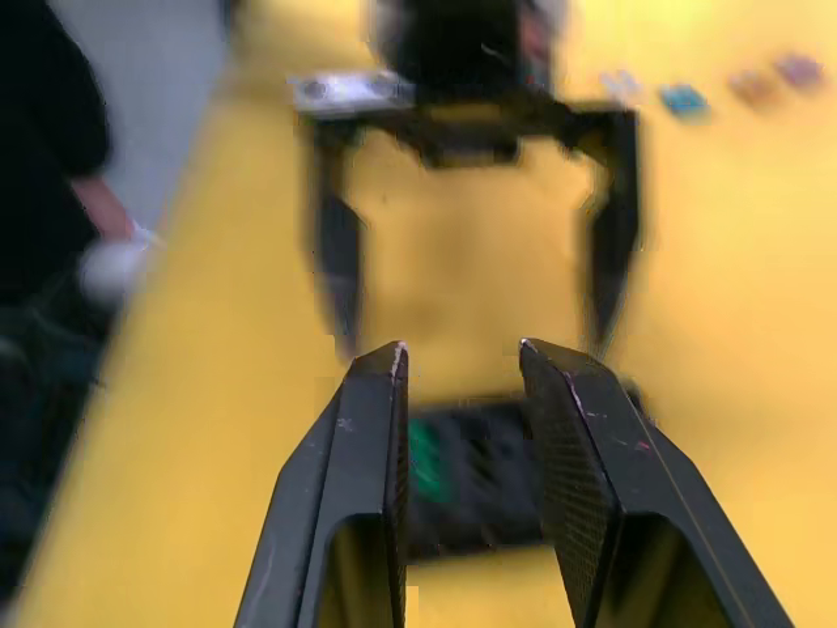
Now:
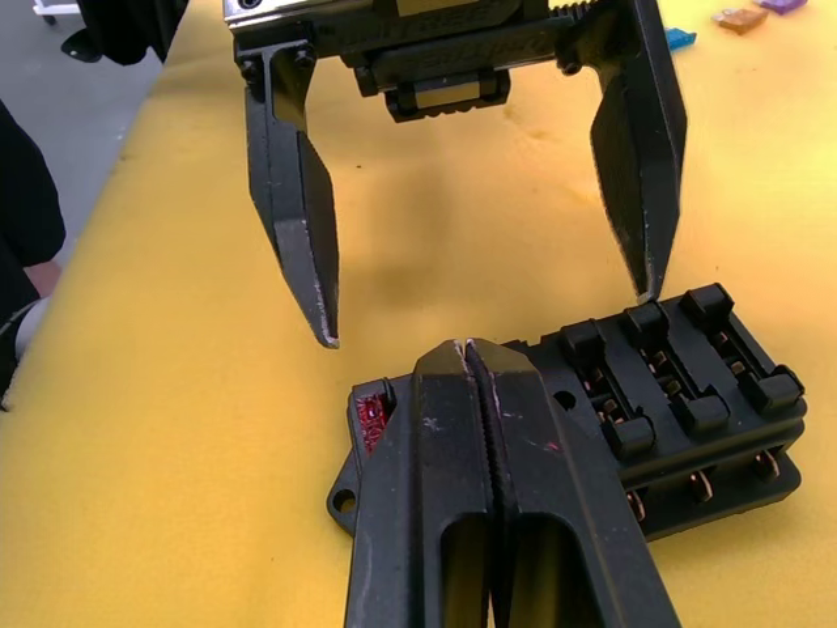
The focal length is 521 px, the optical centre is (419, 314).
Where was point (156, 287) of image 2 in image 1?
[221, 297]
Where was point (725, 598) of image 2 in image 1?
hidden
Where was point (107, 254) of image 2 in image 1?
[180, 260]
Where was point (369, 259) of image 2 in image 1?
[396, 294]
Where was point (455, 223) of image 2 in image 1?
[470, 268]
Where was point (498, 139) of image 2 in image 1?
[517, 189]
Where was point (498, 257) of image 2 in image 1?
[502, 305]
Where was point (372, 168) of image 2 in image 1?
[405, 205]
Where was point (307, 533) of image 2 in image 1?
hidden
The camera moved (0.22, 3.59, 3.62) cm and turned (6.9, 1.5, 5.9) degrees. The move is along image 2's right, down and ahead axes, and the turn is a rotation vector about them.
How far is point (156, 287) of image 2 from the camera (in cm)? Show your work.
In image 1: (221, 297)
Lens distortion: small
With the camera's turn undone = (221, 297) rotated by (-6.9, -1.5, -5.9) degrees = (207, 381)
Parallax in y = 381 − 287 = 94 px
Pixels from centre = 381 − 314 = 67 px
Depth = (focal length × move down − pixels from centre × move ahead) / parallax = (521 × 3.59 − 67 × 3.62) / 94 = (1870.39 − 242.54) / 94 = 1627.85 / 94 = 17.3 cm
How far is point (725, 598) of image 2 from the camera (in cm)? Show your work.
In image 1: hidden, so can't triangulate
Estimated depth ≈ 10.8 cm
